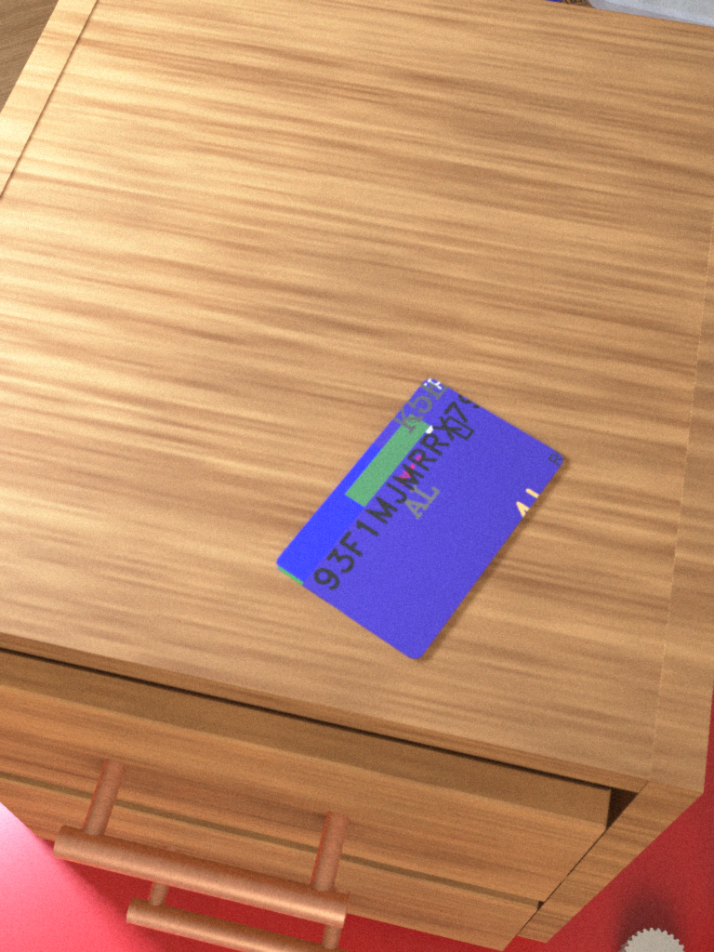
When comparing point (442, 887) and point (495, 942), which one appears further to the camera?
point (495, 942)

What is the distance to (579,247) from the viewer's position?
1.401 feet

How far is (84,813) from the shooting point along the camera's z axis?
52.2cm

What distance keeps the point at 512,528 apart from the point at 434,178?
14.7cm

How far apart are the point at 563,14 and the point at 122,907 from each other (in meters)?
0.477

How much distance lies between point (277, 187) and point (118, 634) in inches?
7.14

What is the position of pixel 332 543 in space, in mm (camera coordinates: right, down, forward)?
(-8, 21, 369)

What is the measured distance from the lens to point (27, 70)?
0.469 m

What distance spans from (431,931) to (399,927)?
3.0cm

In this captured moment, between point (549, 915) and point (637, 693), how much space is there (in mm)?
235

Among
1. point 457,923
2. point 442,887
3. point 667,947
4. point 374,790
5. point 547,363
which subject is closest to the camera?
point 374,790

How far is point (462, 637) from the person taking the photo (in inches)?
13.99

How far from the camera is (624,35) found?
0.480 meters

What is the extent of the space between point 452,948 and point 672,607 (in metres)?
0.318

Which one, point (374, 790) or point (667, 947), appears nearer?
point (374, 790)

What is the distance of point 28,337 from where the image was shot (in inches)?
16.04

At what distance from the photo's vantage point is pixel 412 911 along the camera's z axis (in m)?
0.546

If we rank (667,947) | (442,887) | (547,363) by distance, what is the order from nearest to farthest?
1. (547,363)
2. (442,887)
3. (667,947)

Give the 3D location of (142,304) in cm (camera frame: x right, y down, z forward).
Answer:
(-7.5, -6.0, 41.4)

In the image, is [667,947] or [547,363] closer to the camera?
[547,363]

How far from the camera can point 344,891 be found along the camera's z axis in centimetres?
53.5

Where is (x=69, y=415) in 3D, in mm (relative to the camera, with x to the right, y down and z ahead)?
(-95, -20, 393)

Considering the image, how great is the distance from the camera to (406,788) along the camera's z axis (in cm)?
35.8
